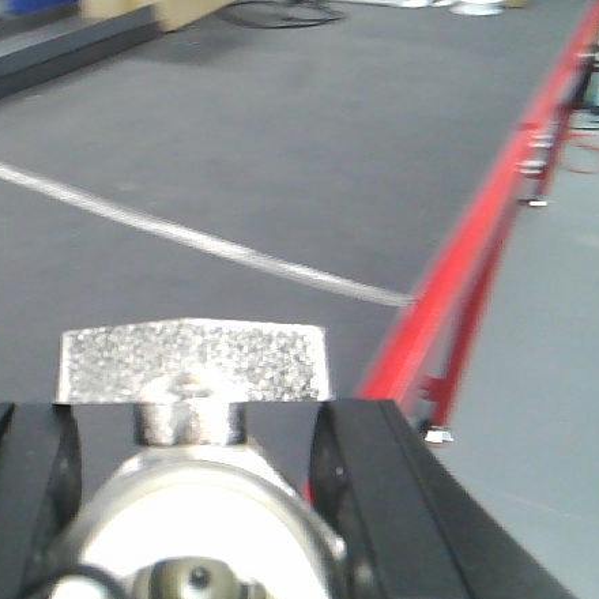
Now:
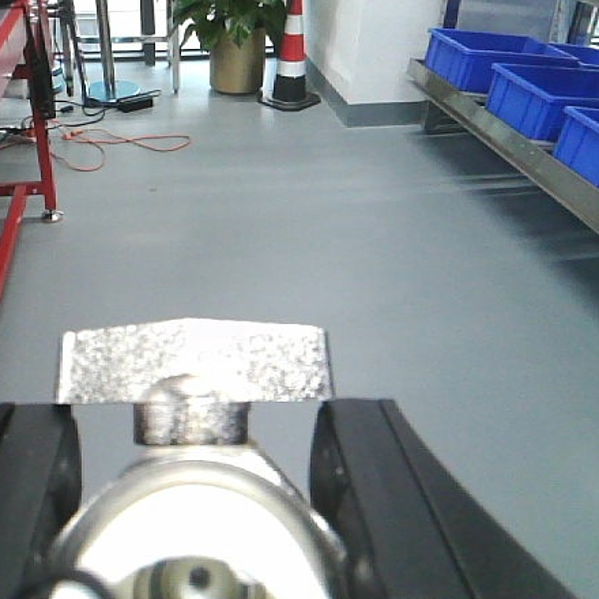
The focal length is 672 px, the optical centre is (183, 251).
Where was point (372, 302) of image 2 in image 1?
hidden
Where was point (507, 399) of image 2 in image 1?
[577, 367]
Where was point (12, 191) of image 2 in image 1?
hidden
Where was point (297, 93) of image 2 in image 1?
hidden
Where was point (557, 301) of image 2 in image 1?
out of view
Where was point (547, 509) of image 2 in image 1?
out of view
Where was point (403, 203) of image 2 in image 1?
hidden
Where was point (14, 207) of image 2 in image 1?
hidden
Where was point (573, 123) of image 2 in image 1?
out of view
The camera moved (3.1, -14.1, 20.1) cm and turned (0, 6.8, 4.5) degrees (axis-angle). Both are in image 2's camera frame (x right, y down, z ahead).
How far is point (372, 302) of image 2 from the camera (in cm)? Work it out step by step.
Same point in image 1: hidden, so can't triangulate
Estimated depth ≈ 201.5 cm
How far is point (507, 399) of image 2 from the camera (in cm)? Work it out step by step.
Same point in image 1: (577, 367)
Lens distortion: small
Without the rotation = (577, 367) rotated by (0, -6.8, -4.5) degrees = (484, 334)
Shift in y = 334 − 399 = -65 px
Pixels from centre = 334 − 251 = 83 px
Depth = (focal length × move down − pixels from centre × move ahead) / shift = (672 × (-14.1) − 83 × 20.1) / (-65) = (-9475.2 − 1668.3) / (-65) = -11143.5 / (-65) = 171.4 cm
